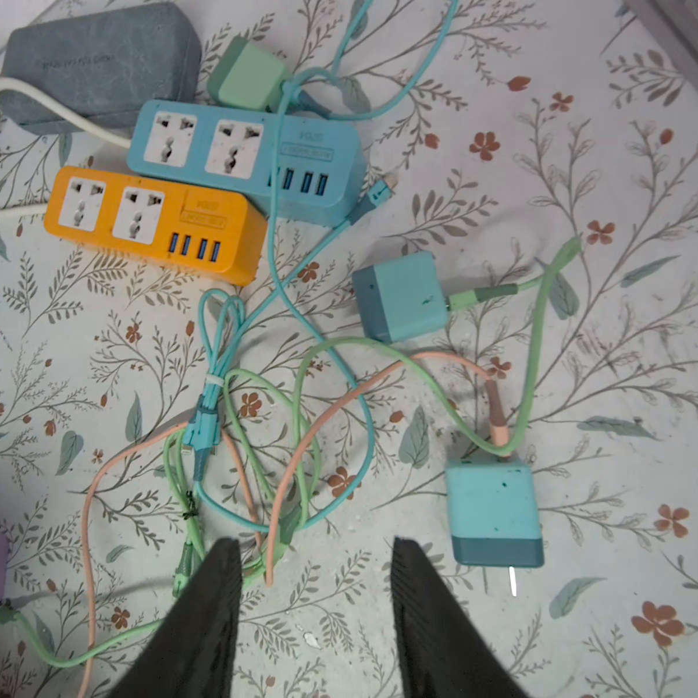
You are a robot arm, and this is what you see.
**Question:** Panning which way, right or left, would be sensible if you want the orange power strip centred in the shot? Return JSON.
**Answer:** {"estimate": "left"}

**Question:** Which thirds line would the orange power strip have to cross the centre of the frame to reach: right or left? Return JSON.
**Answer:** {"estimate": "right"}

